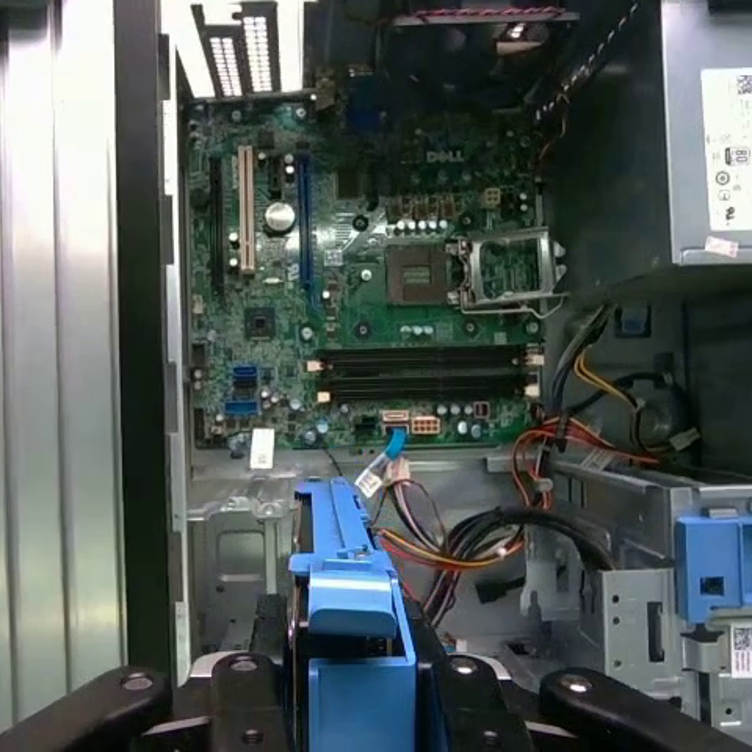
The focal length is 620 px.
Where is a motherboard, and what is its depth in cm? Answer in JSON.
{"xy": [375, 267], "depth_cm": 43.4}
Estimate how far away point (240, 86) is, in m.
0.413
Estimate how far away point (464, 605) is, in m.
0.445
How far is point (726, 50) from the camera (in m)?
0.294
